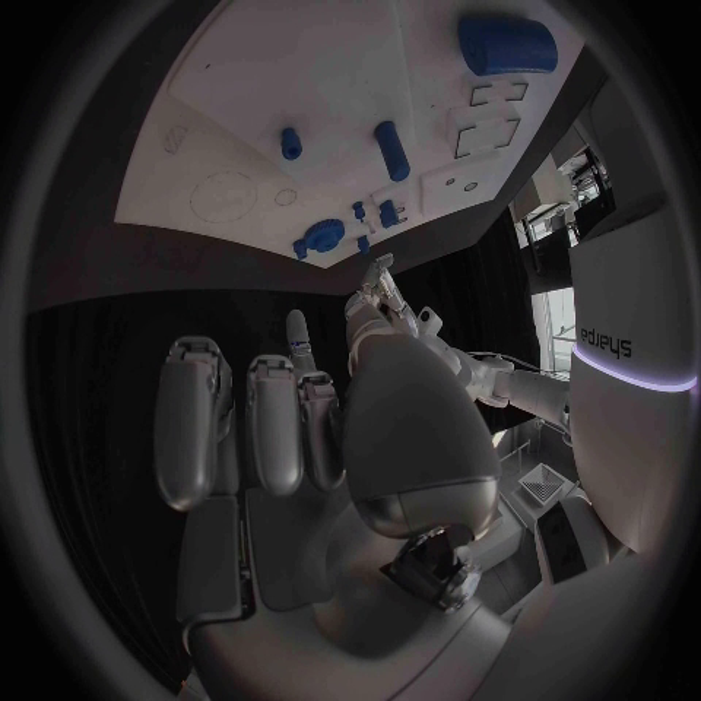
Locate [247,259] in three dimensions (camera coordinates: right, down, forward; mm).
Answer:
(-151, -111, 268)

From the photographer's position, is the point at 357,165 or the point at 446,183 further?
the point at 446,183

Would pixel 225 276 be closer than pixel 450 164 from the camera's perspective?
No

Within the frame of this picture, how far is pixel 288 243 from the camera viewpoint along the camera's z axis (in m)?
0.267

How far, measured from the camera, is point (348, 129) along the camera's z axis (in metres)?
0.107

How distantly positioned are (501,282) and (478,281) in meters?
0.189

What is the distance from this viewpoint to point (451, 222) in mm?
376

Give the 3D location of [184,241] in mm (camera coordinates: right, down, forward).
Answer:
(-181, -97, 163)

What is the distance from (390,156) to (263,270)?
0.942 feet

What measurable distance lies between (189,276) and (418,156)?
1.079 feet

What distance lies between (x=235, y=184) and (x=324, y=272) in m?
0.350

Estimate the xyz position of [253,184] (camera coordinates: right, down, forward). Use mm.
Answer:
(-83, -118, 141)

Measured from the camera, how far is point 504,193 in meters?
0.264

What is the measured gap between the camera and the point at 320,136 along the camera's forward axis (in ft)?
0.352

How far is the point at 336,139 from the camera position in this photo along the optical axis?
114 millimetres

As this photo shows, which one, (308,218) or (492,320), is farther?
(492,320)

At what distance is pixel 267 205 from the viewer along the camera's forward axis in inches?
6.90

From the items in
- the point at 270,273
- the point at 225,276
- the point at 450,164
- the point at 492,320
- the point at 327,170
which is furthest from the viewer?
the point at 492,320

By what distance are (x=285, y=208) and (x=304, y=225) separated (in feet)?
0.167

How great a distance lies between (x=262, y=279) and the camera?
14.51 inches

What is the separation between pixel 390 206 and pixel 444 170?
0.264ft

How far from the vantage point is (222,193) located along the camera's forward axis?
0.434ft

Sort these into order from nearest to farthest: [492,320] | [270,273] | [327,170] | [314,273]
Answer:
[327,170] < [270,273] < [314,273] < [492,320]
